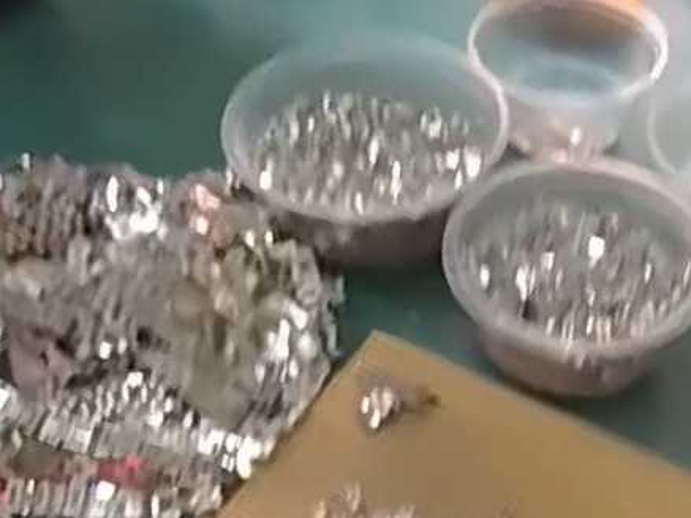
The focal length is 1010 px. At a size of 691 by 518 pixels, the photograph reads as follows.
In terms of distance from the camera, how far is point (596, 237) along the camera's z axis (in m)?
0.46

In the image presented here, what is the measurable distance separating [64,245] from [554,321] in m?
0.22

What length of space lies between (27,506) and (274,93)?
0.24m

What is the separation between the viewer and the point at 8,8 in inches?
28.42

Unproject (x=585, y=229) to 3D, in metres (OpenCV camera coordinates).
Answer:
(0.112, -0.014, 0.463)

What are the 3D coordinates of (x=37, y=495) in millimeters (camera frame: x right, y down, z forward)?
(-118, 92, 403)

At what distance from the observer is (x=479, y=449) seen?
42.3 cm

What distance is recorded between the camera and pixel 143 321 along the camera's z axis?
0.44 metres

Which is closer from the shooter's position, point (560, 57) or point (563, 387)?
point (563, 387)

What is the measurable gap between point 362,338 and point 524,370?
3.31 inches

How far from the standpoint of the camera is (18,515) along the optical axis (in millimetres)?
401

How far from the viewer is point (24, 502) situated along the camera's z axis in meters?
0.40

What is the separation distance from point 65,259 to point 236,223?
0.284 feet

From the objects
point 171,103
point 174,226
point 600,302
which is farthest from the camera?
point 171,103

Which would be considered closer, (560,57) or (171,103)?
(560,57)

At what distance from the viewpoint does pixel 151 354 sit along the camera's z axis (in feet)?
1.42

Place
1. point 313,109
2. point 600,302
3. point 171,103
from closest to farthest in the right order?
point 600,302
point 313,109
point 171,103

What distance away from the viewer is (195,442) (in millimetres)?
419

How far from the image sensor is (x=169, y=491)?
40.9 cm

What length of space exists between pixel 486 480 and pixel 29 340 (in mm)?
193

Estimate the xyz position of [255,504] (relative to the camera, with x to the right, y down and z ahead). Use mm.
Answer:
(-36, 100, 410)

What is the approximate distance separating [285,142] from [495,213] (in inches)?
4.80

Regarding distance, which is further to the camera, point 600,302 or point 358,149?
point 358,149
